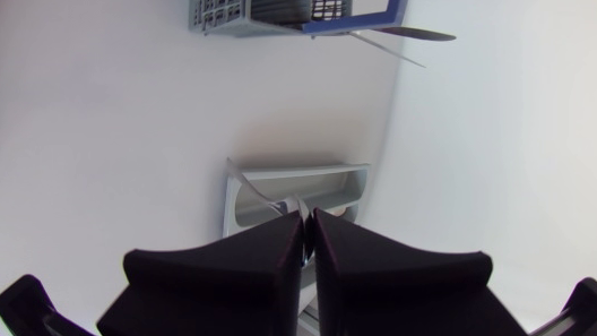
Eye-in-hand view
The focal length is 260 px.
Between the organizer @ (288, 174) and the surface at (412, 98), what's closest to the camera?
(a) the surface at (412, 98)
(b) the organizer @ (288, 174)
b
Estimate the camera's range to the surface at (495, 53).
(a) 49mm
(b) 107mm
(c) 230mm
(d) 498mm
d
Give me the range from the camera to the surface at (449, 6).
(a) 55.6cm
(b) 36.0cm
a
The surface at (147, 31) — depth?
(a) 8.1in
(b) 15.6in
a
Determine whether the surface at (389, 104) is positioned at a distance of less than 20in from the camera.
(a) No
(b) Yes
a
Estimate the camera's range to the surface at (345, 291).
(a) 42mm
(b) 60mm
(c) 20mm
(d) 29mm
a
